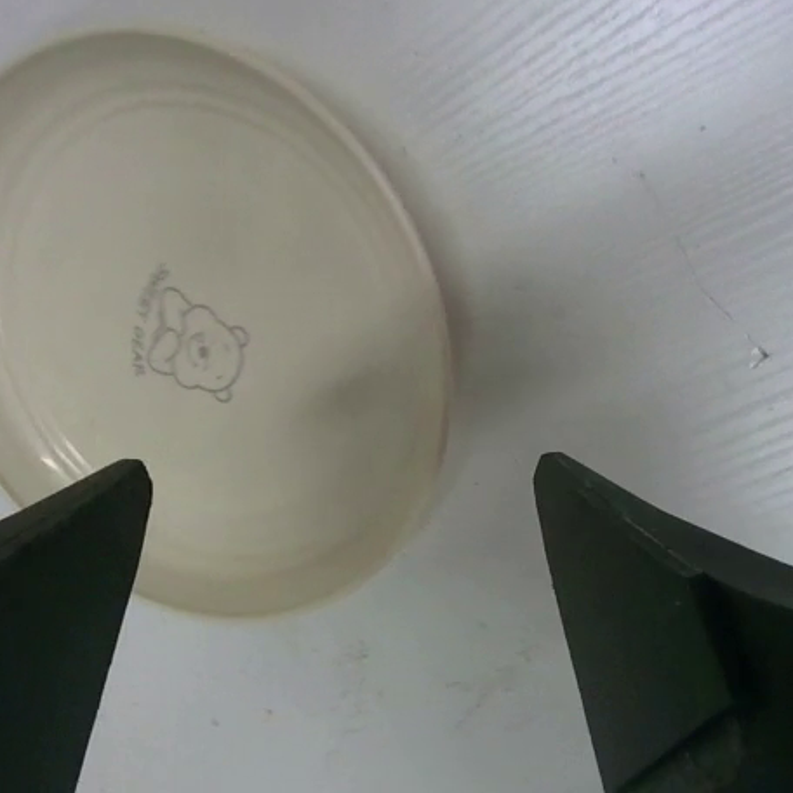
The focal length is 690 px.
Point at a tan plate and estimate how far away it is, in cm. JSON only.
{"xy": [178, 275], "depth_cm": 23.7}
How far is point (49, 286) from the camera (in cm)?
25.9
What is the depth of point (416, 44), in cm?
18.7
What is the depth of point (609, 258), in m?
0.186
